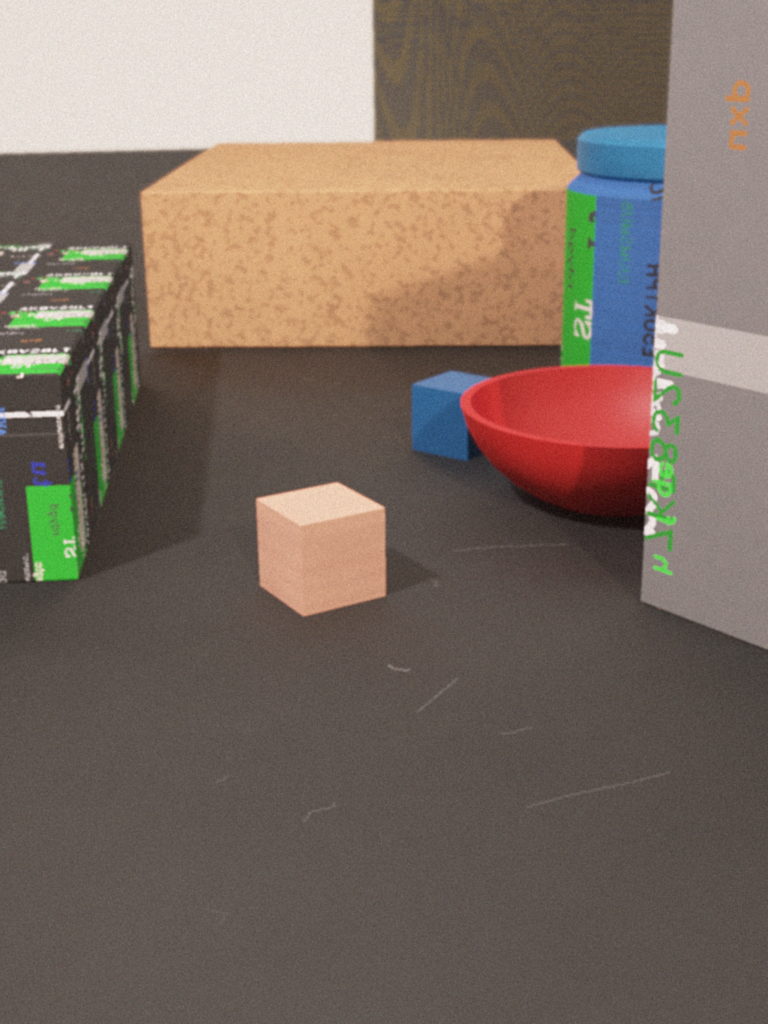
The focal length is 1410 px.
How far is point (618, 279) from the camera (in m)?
0.519
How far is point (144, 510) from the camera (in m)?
0.446
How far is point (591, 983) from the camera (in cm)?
22.8
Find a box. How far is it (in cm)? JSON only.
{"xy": [359, 245], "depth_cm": 64.0}
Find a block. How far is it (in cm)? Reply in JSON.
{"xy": [321, 548], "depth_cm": 36.4}
